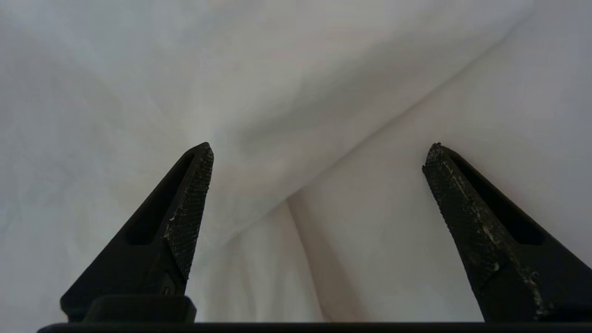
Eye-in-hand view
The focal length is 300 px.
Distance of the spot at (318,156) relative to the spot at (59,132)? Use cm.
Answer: 14.4
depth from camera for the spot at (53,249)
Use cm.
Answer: 16.3
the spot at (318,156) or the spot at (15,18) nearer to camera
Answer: spot at (318,156)
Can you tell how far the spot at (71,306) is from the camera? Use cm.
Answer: 6.1
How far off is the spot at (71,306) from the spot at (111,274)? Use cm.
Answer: 0.9
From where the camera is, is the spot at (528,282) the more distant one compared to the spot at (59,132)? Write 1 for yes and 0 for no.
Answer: 0
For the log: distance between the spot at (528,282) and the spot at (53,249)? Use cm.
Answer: 21.1
